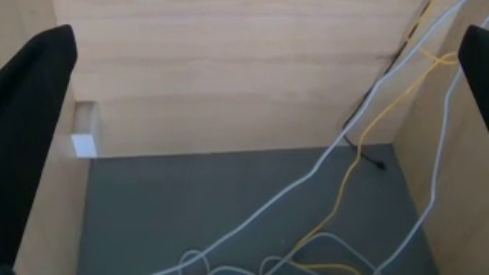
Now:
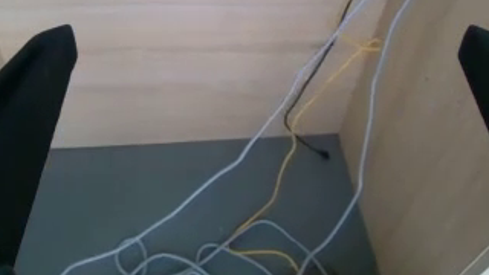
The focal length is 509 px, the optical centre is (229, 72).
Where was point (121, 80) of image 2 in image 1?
[184, 91]
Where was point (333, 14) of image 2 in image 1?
[404, 25]
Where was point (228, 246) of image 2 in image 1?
[291, 259]
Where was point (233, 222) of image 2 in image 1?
[294, 234]
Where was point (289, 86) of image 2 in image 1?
[350, 96]
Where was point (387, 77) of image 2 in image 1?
[458, 89]
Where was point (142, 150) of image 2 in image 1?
[198, 161]
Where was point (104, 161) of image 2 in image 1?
[160, 172]
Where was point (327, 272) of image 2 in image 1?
out of view
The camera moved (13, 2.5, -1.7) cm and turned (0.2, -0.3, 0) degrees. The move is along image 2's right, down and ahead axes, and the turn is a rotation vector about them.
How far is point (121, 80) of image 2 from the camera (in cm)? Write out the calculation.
Same point in image 1: (184, 91)
Lens distortion: small
Without the rotation = (184, 91) rotated by (-0.2, 0.3, 0) degrees = (187, 93)
Shift in x = 187 - 121 = 66 px
Pixels from centre = 187 - 229 = -42 px
Depth = (focal length * move right - pixels from centre * move ahead) / shift = (509 * 13 - (-42) * (-1.7)) / 66 = (6617 - 71.4) / 66 = 6545.6 / 66 = 99.2 cm
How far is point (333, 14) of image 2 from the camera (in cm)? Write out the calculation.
Same point in image 1: (404, 25)
Lens distortion: small
Without the rotation = (404, 25) rotated by (-0.2, 0.3, 0) degrees = (407, 27)
Shift in x = 407 - 333 = 74 px
Pixels from centre = 407 - 229 = 178 px
Depth = (focal length * move right - pixels from centre * move ahead) / shift = (509 * 13 - 178 * (-1.7)) / 74 = (6617 - (-302.6)) / 74 = 6919.6 / 74 = 93.5 cm
